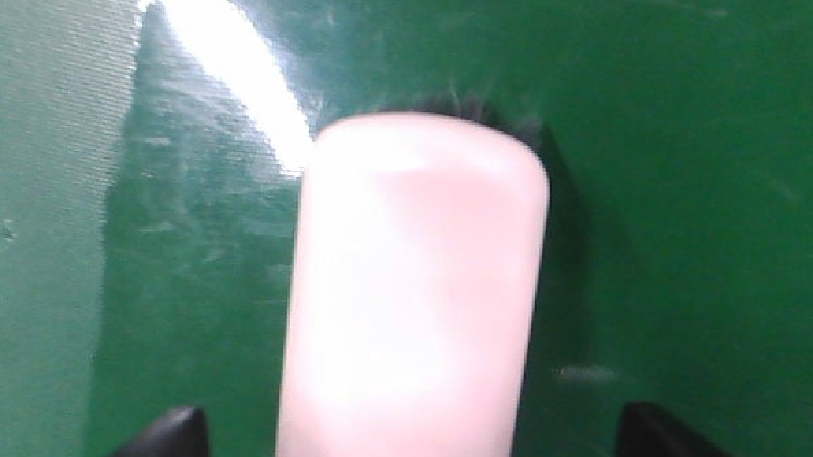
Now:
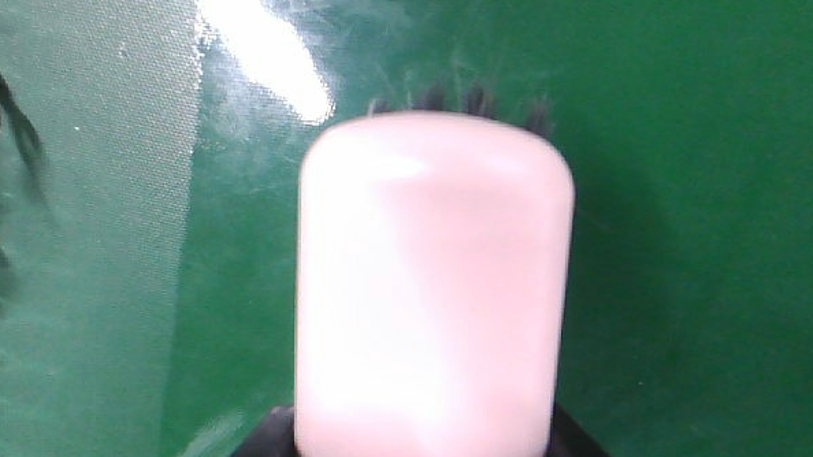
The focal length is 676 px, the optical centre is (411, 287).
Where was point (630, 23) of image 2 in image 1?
[670, 220]
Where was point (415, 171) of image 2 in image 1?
moved
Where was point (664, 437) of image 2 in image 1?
out of view
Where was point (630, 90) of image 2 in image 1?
[669, 302]
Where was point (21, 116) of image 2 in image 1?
out of view
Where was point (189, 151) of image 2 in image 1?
[94, 349]
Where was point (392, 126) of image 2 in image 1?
moved
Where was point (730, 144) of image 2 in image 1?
[798, 374]
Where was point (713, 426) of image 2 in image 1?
out of view
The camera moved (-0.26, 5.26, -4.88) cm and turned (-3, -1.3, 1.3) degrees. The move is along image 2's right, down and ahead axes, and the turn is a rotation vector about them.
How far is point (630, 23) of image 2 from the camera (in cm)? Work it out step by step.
In image 1: (670, 220)
Lens distortion: small
With the camera's turn undone = (670, 220) rotated by (3, 1.3, -1.3) degrees = (688, 177)
Parallax in y = 177 - 23 = 154 px
Pixels from centre = 177 - 287 = -110 px
Depth = (focal length * move down - pixels from centre * move ahead) / parallax = (676 * 5.26 - (-110) * (-4.88)) / 154 = (3555.76 - 536.8) / 154 = 3018.96 / 154 = 19.6 cm
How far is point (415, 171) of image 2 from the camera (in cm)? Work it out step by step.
In image 1: it moved, so can't triangulate
Depth by eye ≈ 9.4 cm
